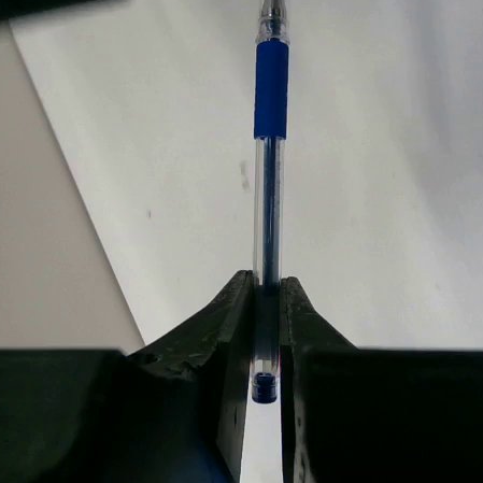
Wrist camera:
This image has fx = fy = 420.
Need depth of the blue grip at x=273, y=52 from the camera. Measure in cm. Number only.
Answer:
12.8
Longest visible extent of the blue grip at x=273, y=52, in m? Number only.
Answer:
0.030
